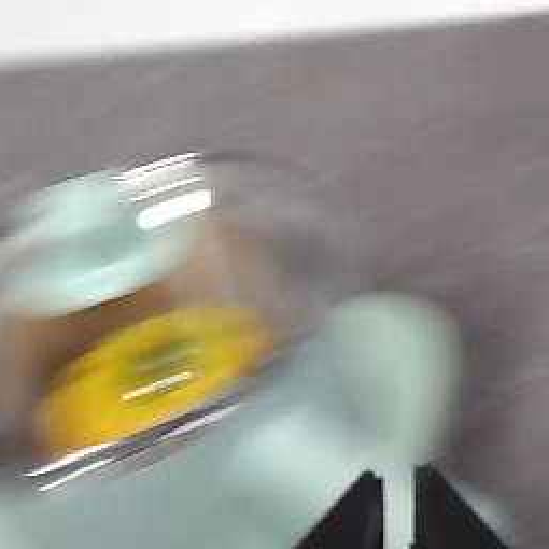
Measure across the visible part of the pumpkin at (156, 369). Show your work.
Physical span ≈ 9.3 cm
Endpoints: (40, 416), (260, 328)
Span in the image = √((260 - 40)² + (416 - 328)²) = 237 px
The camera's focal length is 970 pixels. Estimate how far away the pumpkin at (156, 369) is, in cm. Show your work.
Distance from the camera = focal length · physical span / span in the image = 970 · 9.3 / 237 = 38.1 cm
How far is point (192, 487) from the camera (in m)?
0.310
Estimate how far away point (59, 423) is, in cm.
37.7
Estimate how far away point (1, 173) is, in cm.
73.3
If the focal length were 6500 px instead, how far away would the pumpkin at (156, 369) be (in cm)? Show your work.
Distance from the camera = focal length · physical span / span in the image = 6500 · 9.3 / 237 = 255.1 cm
